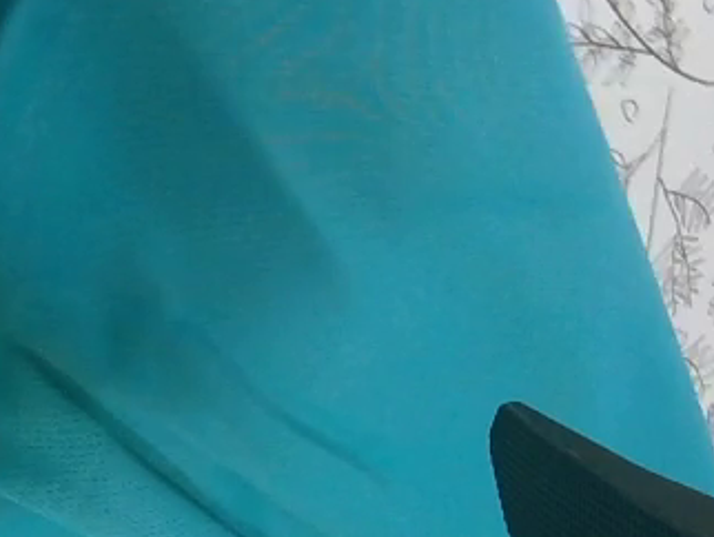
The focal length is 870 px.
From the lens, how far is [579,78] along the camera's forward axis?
0.19 metres

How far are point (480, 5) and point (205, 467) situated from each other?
0.10 metres

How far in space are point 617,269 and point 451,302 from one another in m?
0.05

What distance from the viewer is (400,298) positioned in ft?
0.62

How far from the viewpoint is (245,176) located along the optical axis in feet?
0.51

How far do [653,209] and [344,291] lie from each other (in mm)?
101

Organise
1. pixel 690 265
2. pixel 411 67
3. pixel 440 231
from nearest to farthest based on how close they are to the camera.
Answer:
1. pixel 411 67
2. pixel 440 231
3. pixel 690 265

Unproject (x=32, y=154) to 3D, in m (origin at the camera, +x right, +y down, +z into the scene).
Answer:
(-0.049, -0.017, 0.128)

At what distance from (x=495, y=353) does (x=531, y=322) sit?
0.01 m

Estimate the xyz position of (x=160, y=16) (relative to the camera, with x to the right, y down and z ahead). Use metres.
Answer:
(-0.030, -0.039, 0.133)

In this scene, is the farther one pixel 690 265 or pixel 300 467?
pixel 690 265

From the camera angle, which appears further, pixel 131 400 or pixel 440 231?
pixel 440 231

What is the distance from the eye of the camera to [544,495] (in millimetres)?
125

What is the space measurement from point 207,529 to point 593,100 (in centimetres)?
12.9

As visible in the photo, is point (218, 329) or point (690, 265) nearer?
point (218, 329)

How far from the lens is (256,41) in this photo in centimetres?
14.5

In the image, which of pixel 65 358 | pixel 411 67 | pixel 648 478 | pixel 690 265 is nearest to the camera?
pixel 648 478

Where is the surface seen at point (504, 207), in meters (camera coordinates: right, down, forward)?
(0.031, -0.013, 0.196)

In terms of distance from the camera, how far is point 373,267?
18.1 centimetres

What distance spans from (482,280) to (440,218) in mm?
23

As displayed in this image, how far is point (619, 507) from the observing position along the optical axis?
101 mm

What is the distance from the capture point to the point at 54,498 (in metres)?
0.16

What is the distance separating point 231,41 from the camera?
142 millimetres
